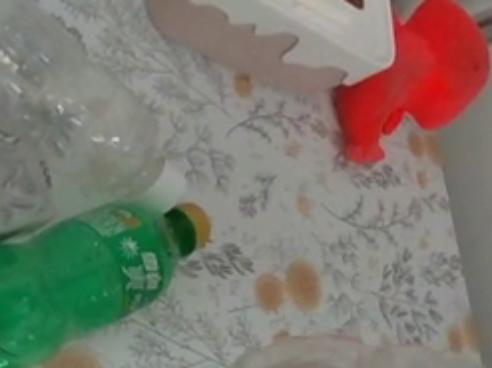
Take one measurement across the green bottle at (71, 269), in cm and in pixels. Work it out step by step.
Actual size ≈ 5.8 cm
Edge pixels: (57, 222), (91, 331)
Apparent size = √((91 - 57)² + (331 - 222)²) = 114 px
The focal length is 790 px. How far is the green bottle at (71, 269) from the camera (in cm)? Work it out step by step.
Distance from the camera = focal length · actual size / apparent size = 790 · 5.8 / 114 = 40.2 cm
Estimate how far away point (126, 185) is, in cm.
45.2
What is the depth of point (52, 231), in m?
0.40
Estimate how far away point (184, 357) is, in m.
0.49
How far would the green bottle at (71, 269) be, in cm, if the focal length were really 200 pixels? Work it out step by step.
Distance from the camera = focal length · actual size / apparent size = 200 · 5.8 / 114 = 10.2 cm
